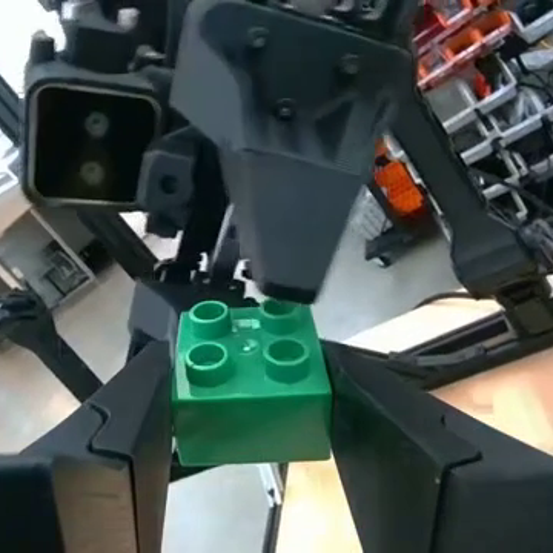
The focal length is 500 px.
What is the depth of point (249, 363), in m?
0.102
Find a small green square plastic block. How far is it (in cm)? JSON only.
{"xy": [252, 392], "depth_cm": 9.5}
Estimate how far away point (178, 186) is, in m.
0.178
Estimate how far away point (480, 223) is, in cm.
52.0
